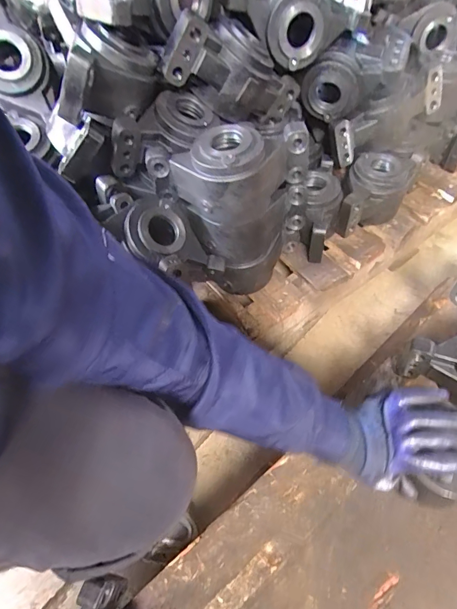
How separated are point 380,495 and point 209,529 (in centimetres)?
23.6

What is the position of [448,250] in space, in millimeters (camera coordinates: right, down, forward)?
(526, -122, 915)

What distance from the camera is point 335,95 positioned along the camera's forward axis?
71.8cm

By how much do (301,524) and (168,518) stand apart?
319 mm

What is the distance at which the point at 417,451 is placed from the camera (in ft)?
1.358

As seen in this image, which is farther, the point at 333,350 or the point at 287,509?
the point at 333,350

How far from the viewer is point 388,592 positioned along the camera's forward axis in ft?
1.394

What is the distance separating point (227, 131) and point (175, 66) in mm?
114

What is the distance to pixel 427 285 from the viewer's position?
2.787 feet

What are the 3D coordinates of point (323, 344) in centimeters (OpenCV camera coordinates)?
(20.1, 8.9, 79.1)

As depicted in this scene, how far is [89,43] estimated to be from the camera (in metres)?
0.536

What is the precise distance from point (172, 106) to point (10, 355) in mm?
516

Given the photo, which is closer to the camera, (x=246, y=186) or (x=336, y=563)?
(x=336, y=563)

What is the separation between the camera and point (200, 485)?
2.059 ft

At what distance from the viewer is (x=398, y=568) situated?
0.440 meters

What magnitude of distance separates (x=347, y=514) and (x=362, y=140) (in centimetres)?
68.8

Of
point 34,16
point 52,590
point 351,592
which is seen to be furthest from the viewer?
point 34,16

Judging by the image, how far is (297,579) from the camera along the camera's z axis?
43.8 cm

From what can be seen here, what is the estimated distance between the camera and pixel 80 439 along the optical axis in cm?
21.0

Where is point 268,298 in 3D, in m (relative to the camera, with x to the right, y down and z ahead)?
(0.076, -0.006, 0.715)

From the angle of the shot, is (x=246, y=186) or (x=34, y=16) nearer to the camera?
(x=246, y=186)

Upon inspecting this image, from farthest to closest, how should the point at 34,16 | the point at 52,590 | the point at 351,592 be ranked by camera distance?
the point at 34,16
the point at 52,590
the point at 351,592

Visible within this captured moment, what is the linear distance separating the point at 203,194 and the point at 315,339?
401mm
